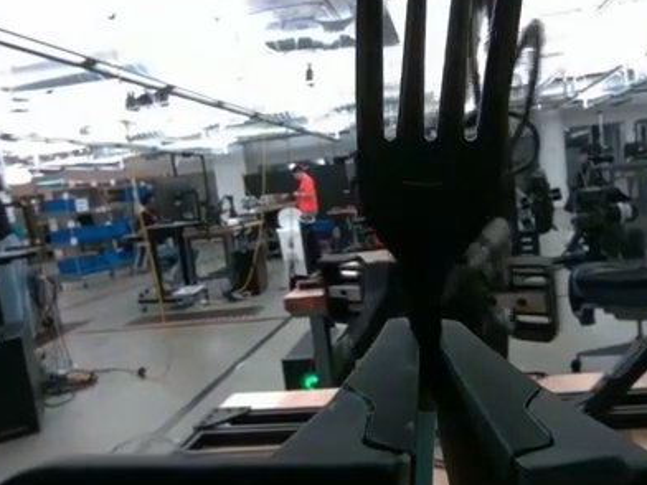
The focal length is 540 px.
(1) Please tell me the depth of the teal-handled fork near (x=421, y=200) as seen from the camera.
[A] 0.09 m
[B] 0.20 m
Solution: [A]
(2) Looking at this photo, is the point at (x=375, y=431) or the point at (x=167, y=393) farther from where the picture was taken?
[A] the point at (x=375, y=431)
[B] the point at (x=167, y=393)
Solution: [B]
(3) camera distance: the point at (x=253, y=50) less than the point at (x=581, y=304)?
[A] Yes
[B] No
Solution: [B]
